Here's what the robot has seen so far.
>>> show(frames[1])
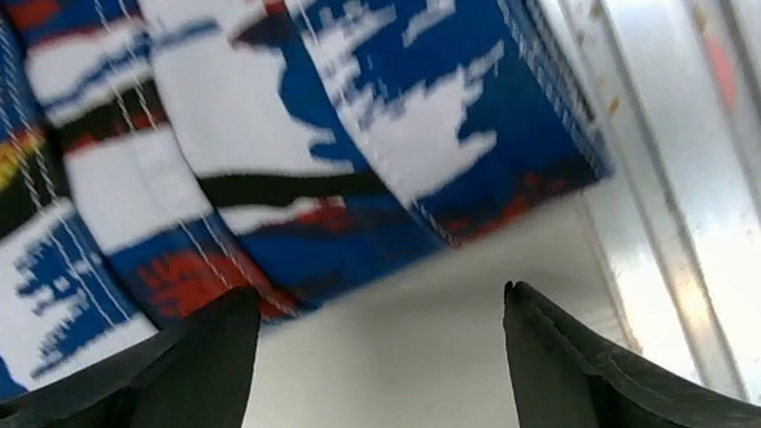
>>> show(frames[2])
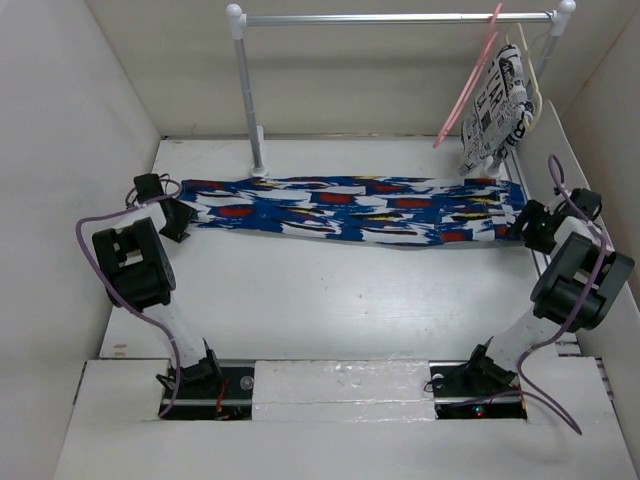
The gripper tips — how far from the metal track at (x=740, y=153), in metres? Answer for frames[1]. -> My estimate: 0.103 metres.
